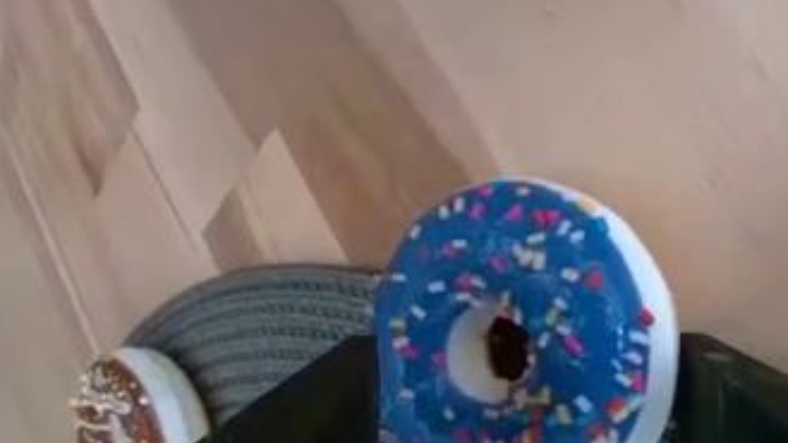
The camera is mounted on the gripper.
The distance from the fingertips to the blue donut is 0.5 cm.
